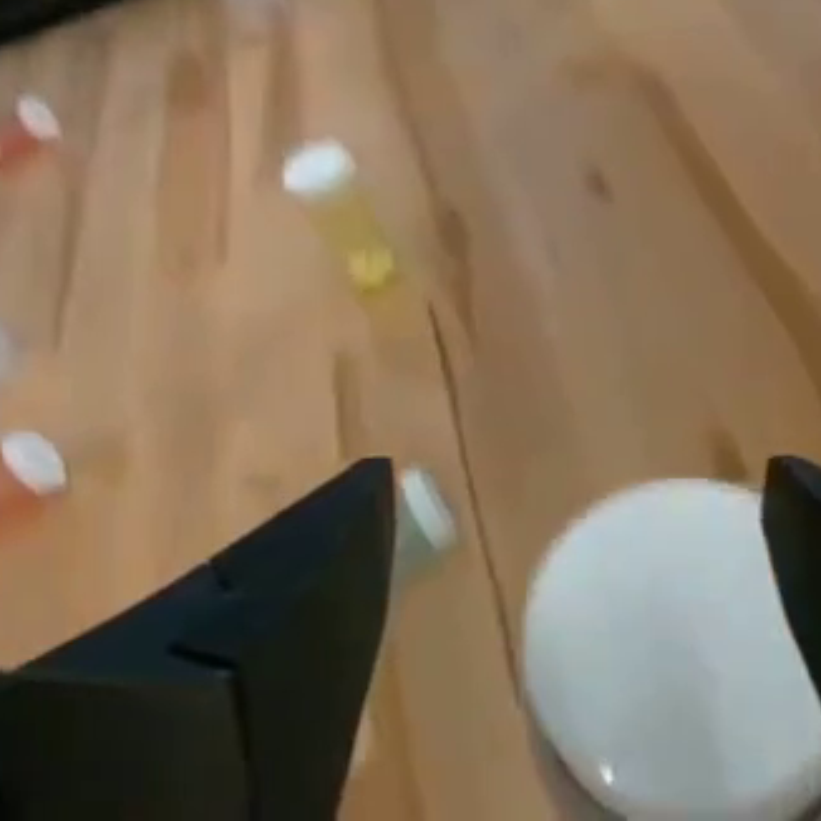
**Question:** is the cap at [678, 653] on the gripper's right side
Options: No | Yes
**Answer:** Yes

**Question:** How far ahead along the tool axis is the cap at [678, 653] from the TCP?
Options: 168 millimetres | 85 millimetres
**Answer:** 85 millimetres

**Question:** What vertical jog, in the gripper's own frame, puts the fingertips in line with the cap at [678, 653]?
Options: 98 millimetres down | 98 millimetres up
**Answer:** 98 millimetres down

